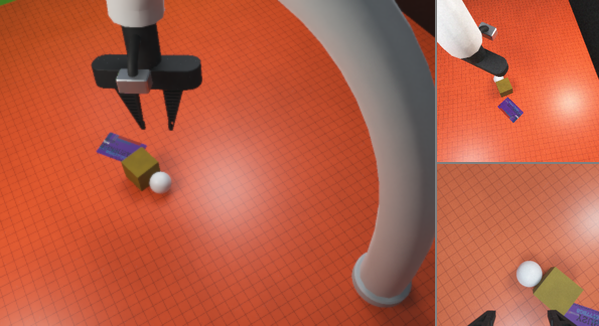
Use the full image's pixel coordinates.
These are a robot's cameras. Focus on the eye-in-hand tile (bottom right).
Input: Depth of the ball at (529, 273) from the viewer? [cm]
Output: 22.8cm
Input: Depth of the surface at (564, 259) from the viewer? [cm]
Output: 26.7cm
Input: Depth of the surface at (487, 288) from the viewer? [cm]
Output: 26.9cm
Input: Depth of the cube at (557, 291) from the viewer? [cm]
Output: 21.4cm
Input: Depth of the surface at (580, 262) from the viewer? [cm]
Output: 26.4cm
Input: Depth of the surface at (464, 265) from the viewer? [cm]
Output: 27.8cm
